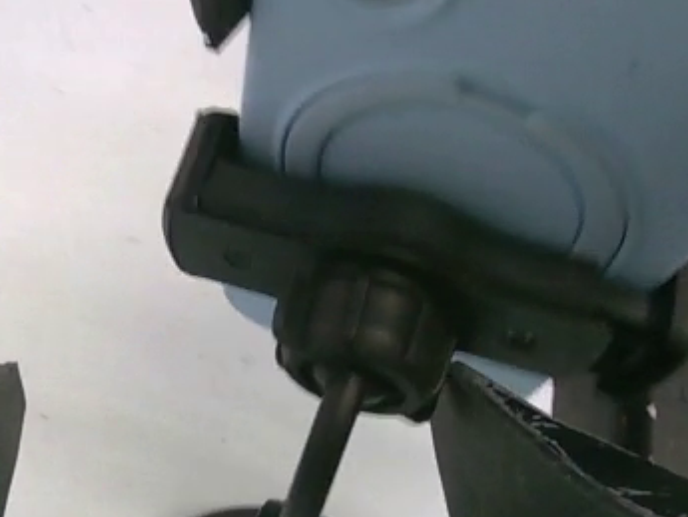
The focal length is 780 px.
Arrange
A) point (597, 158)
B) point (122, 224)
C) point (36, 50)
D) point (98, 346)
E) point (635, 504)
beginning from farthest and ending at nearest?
1. point (36, 50)
2. point (122, 224)
3. point (98, 346)
4. point (597, 158)
5. point (635, 504)

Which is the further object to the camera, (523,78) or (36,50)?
(36,50)

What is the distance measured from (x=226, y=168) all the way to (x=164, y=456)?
21.4 centimetres

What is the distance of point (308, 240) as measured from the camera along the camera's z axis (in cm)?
12.8

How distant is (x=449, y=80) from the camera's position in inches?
4.43

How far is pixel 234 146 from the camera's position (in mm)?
137

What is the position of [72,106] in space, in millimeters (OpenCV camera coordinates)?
(-155, -87, 433)

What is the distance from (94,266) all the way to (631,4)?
1.029ft

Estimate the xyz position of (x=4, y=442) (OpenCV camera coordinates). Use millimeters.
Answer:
(-62, 34, 134)

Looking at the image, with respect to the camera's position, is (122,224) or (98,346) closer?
(98,346)

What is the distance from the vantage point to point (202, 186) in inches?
5.11

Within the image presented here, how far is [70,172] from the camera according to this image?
0.403m

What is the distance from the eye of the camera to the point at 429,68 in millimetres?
112

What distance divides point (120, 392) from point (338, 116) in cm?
24.0

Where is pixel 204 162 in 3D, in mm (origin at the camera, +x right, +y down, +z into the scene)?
(-24, -16, 132)

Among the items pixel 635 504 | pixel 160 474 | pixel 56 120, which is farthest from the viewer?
pixel 56 120

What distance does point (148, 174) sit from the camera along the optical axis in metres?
0.410

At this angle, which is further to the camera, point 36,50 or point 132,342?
point 36,50

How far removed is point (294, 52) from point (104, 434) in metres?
0.242

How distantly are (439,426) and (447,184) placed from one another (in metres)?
0.048

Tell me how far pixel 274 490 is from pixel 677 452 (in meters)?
0.175

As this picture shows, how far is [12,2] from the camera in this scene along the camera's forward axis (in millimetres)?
483

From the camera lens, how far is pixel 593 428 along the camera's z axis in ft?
1.185
